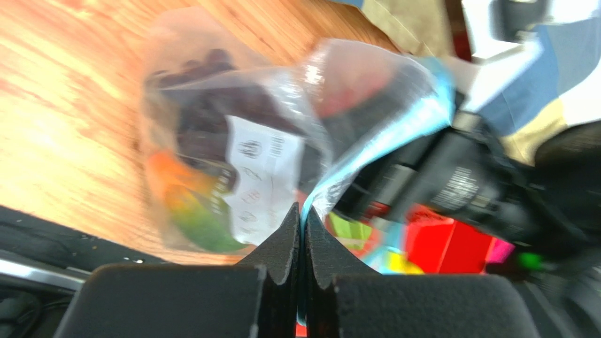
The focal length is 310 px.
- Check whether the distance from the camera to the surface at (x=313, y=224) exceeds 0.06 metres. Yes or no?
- Yes.
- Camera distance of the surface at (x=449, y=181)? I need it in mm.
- That's 186 millimetres.
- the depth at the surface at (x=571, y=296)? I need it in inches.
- Around 7.1 inches.
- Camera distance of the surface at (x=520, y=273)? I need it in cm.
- I'd estimate 19.8 centimetres.
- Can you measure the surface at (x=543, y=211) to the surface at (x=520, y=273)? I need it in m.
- My estimate is 0.044 metres.
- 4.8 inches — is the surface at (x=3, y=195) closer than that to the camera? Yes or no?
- No.
